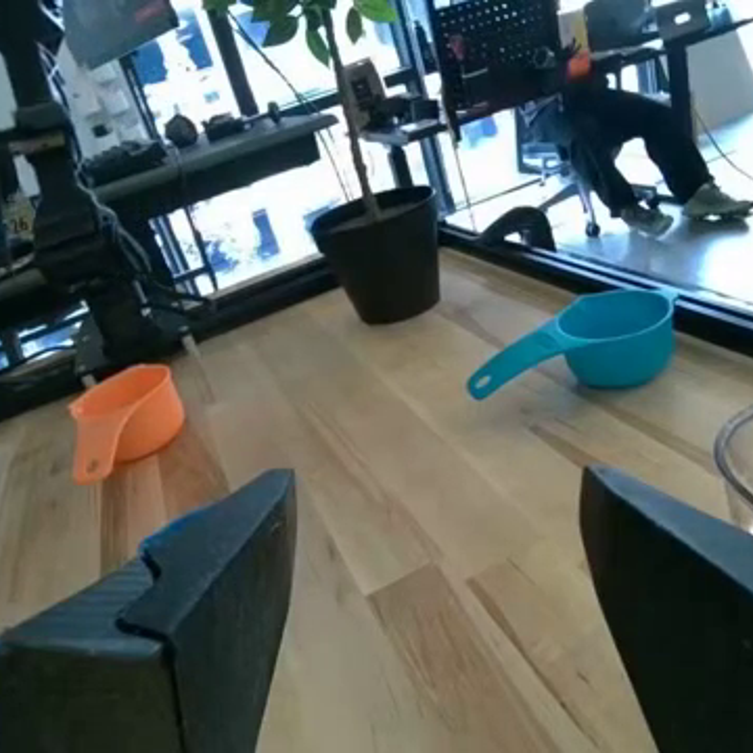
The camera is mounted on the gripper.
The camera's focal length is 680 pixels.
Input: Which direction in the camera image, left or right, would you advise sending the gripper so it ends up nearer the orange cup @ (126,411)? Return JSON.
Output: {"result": "left"}
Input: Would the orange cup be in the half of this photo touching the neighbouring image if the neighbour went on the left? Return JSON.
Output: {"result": "yes"}
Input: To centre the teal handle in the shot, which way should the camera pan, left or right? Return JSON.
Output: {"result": "right"}
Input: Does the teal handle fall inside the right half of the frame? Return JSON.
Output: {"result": "yes"}
